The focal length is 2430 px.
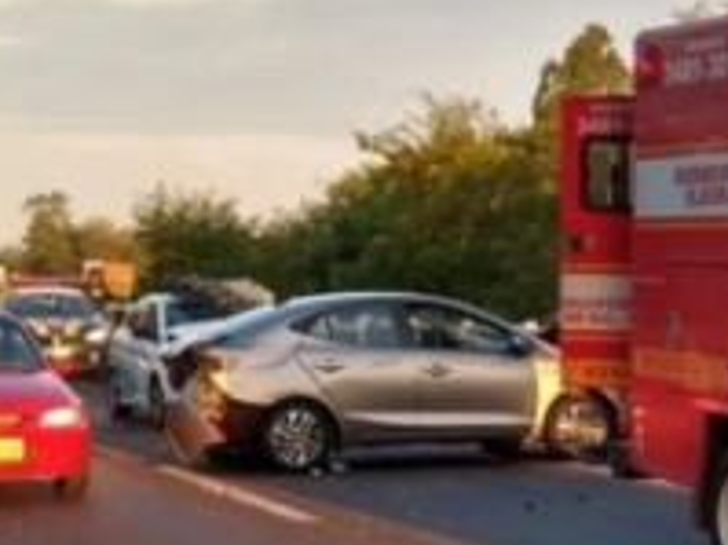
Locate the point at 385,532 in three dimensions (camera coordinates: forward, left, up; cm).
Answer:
(1556, -15, -165)

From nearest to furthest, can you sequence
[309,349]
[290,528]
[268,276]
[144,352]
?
[290,528] → [309,349] → [144,352] → [268,276]

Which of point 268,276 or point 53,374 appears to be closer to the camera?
point 53,374

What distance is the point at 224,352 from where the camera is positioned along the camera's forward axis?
20363 mm

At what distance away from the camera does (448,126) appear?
1620 inches

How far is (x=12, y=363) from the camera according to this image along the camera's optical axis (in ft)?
60.5

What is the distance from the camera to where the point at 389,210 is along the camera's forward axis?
4149 cm

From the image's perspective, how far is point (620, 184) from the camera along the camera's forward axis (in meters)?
13.7

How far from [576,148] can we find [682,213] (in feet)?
4.33

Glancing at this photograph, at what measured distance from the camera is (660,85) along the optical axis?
12762 millimetres

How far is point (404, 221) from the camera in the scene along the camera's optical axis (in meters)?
40.2

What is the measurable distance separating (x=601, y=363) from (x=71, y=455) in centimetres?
482

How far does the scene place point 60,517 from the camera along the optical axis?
54.6 ft

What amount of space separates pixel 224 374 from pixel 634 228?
7534 millimetres

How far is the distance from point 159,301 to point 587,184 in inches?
631

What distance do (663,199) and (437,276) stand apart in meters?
26.0

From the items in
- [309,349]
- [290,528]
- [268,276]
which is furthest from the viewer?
[268,276]

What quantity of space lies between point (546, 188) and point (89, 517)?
20108 millimetres

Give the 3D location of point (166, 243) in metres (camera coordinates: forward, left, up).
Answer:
(57.05, 4.54, 0.69)

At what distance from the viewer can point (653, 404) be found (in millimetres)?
13033

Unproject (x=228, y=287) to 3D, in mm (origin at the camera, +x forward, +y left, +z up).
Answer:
(38324, 2089, -224)

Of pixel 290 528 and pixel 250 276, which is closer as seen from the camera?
pixel 290 528

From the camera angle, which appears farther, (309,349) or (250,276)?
(250,276)
